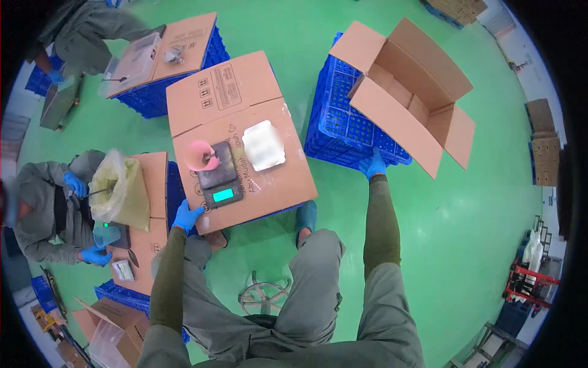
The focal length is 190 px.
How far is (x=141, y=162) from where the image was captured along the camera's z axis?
559 millimetres

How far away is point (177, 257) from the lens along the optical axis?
40.2 centimetres

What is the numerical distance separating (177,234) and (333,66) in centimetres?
81.0

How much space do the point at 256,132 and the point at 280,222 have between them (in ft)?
1.697

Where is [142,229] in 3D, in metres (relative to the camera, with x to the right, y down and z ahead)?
(-0.538, 0.143, 0.559)

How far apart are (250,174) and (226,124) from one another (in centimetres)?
19.0

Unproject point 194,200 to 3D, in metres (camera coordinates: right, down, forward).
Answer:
(-0.295, 0.029, 0.581)

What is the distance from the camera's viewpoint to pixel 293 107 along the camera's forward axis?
111.5cm

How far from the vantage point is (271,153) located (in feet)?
1.865

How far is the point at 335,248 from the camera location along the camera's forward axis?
460 mm

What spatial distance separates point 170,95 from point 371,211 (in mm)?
786

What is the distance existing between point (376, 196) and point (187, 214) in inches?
21.49

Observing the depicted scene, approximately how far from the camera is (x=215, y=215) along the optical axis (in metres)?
0.590

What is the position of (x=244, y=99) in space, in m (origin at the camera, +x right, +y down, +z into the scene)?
(-0.135, -0.319, 0.584)

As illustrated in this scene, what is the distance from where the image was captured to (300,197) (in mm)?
604

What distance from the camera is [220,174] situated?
1.823 feet

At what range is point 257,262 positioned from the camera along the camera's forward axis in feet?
3.205
